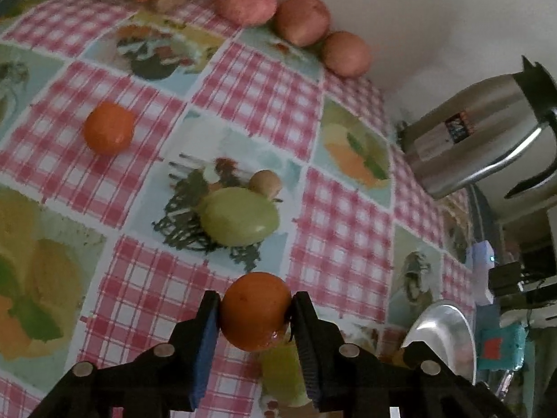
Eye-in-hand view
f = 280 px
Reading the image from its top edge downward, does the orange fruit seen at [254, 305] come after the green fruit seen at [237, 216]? Yes.
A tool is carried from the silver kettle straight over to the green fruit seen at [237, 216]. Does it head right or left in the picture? Left.
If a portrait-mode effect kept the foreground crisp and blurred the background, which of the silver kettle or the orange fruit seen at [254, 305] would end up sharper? The orange fruit.
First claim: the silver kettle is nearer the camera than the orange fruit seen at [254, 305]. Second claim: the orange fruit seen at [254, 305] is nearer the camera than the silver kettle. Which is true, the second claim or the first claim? The second claim.
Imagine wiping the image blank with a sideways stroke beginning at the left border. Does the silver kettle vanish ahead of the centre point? No.
